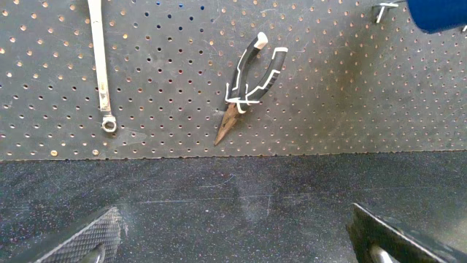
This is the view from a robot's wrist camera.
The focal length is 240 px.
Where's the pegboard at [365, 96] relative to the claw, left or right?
Right
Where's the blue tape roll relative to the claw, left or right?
Right
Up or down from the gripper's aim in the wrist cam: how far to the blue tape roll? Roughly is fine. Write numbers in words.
Seventy-four millimetres up
